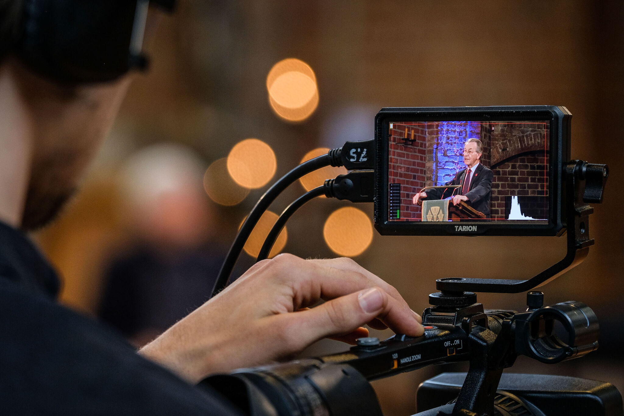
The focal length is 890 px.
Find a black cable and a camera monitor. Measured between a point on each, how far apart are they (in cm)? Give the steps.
Black cable: pixel (263, 208), depth ≈ 71.6 cm
Camera monitor: pixel (470, 171), depth ≈ 66.8 cm
Difference in the image plane ≈ 16.1 cm
Depth difference = 71.6 − 66.8 = 4.8 cm
Straight-line distance = √(difference in the image plane² + depth difference²) = √(16.1² + 4.8²) = 16.8 cm
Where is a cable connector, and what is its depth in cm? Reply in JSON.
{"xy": [352, 186], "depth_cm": 70.4}
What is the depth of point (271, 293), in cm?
57.8
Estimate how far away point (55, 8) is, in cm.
46.7
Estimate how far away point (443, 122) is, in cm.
66.8
